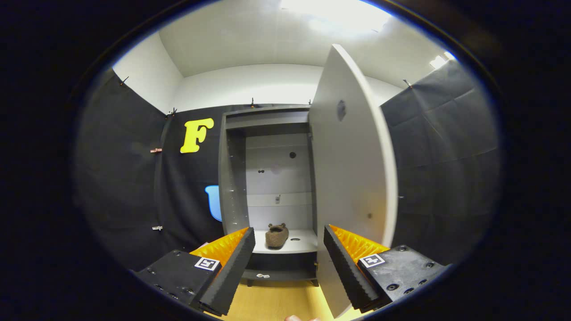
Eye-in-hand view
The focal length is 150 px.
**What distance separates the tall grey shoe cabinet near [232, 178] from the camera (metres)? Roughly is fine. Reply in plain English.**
Depth: 0.59 metres.

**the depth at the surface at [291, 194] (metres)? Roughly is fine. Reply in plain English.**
0.77 metres, roughly.

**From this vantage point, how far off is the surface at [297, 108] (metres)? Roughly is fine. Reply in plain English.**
The surface at [297, 108] sits about 0.51 metres away.

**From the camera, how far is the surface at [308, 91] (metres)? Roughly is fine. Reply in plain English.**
The surface at [308, 91] sits about 1.16 metres away.

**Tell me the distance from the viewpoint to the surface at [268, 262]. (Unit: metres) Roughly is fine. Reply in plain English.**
The camera is 0.61 metres from the surface at [268, 262].

